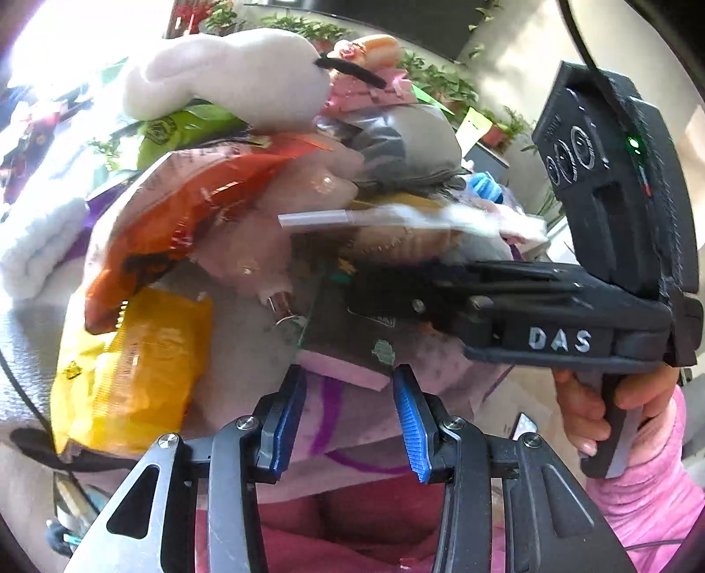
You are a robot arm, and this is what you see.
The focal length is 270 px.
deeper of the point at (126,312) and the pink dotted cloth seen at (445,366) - The pink dotted cloth seen at (445,366).
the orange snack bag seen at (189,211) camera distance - 8 centimetres.
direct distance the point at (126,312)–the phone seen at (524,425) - 68 centimetres.
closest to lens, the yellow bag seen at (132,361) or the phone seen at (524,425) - The yellow bag.
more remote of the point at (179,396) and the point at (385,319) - The point at (385,319).
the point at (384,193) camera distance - 13 centimetres.
